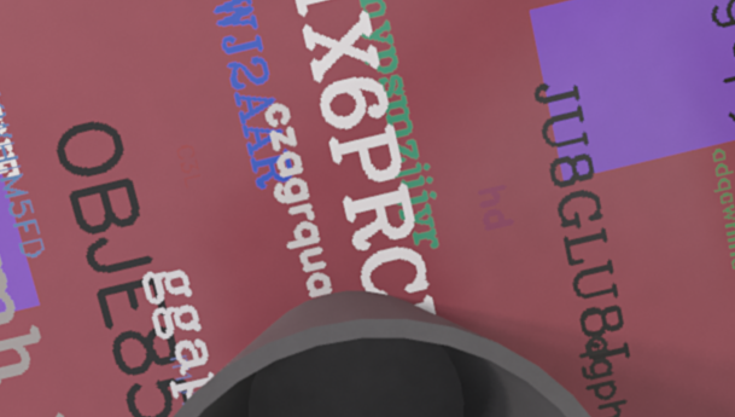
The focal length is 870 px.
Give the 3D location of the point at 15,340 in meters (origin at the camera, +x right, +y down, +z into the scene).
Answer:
(-0.087, 0.033, 0.210)

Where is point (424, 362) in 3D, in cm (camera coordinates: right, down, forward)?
(1.4, 3.8, 21.3)

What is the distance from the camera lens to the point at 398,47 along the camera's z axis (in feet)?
0.681

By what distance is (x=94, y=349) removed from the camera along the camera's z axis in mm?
212

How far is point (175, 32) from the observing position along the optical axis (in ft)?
0.669

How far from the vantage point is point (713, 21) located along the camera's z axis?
0.695 feet

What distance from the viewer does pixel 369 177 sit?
0.211 metres

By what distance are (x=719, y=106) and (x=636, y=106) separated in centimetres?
2.0

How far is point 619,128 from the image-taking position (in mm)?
213

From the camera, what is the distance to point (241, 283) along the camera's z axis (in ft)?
0.696

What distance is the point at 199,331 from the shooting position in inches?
8.38

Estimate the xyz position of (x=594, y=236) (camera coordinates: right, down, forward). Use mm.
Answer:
(56, 7, 216)

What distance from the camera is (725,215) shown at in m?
0.218
